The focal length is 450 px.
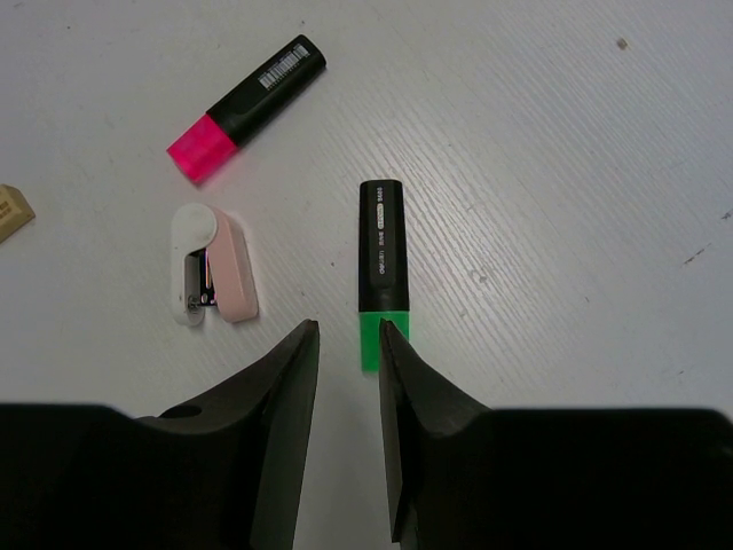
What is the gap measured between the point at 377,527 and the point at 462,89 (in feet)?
0.829

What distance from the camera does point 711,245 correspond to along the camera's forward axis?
243mm

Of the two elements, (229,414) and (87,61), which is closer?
(229,414)

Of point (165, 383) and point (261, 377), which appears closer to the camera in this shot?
point (261, 377)

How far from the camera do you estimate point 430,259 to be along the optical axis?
25.4 cm

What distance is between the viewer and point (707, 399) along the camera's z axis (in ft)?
0.779

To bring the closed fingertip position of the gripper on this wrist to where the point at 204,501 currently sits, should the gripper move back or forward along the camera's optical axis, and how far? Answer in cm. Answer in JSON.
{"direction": "back", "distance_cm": 9.3}

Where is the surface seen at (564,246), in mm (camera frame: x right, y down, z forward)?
(110, -19, 249)

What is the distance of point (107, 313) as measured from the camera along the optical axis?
26.7 centimetres

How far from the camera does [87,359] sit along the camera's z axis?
10.46 inches

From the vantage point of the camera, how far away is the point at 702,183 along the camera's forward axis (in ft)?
0.807

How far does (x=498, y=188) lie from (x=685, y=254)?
108 mm

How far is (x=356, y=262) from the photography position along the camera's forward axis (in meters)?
0.258

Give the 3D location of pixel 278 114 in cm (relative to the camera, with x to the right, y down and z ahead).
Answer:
(-5.3, -10.1, 26.8)

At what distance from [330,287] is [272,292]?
3.4 cm

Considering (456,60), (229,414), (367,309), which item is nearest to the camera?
(229,414)

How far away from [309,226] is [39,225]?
0.170m

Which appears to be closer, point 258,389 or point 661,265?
point 258,389

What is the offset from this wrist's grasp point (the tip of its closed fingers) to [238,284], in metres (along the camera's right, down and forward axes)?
(-0.062, -0.015, 0.089)

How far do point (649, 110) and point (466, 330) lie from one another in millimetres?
162

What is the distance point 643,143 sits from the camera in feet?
0.820

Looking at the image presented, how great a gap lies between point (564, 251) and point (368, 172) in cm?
11.9

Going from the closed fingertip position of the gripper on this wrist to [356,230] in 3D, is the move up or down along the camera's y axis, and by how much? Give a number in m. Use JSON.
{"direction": "up", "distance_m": 0.046}

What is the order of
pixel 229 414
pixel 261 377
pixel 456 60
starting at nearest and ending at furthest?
pixel 229 414 < pixel 261 377 < pixel 456 60

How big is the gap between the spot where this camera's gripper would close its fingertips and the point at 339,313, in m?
0.107

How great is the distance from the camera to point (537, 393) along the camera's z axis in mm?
244

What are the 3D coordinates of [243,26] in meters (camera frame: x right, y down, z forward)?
(-0.076, -0.157, 0.275)
